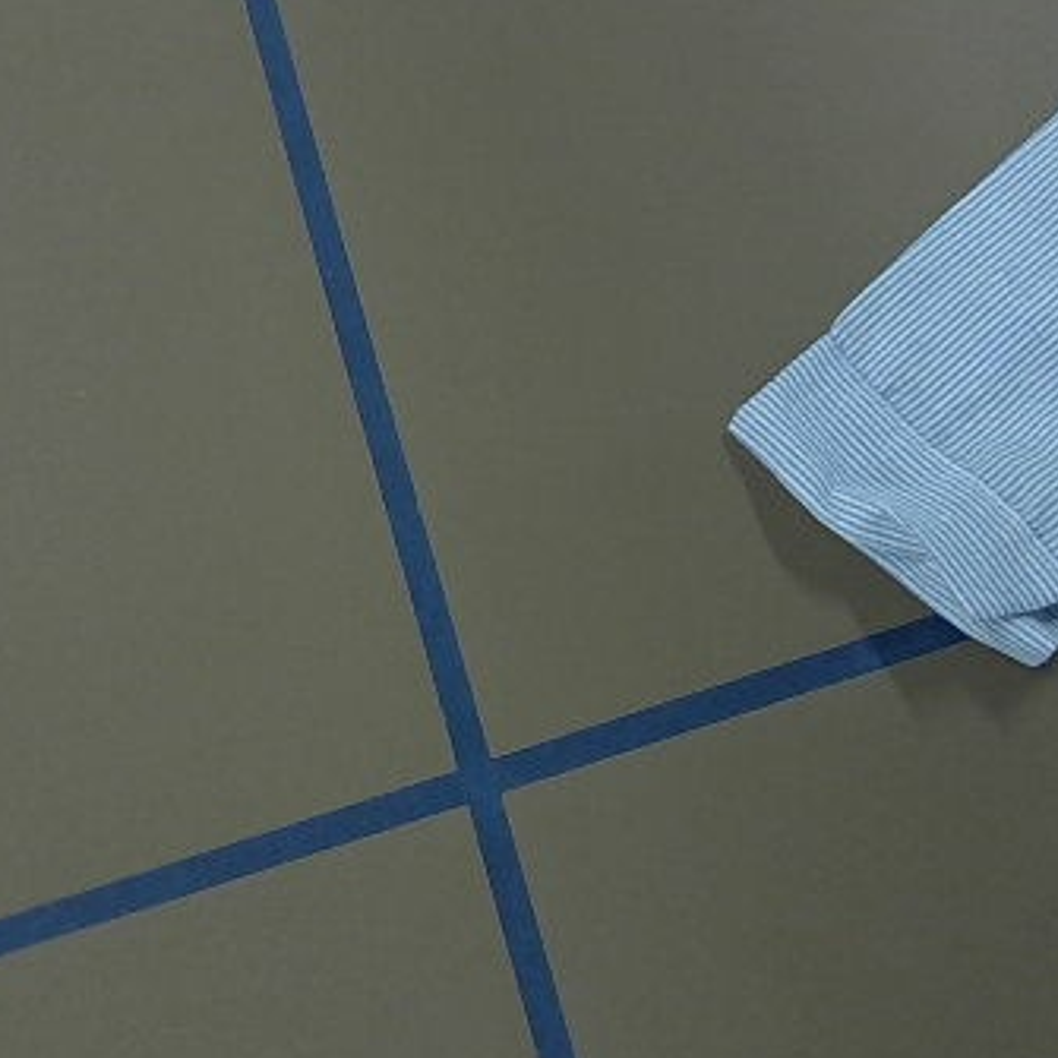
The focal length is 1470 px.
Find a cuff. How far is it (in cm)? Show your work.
Pixel: (851, 459)
Opposite edges: (775, 381), (1057, 648)
Size in pixels = √((1057 - 775)² + (648 - 381)²) = 388 px
Actual size ≈ 11.2 cm
Distance from the camera = focal length × actual size / size in pixels = 1470 × 11.2 / 388 = 42.4 cm
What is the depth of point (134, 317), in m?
0.468
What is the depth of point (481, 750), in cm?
42.9
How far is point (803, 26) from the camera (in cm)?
48.4
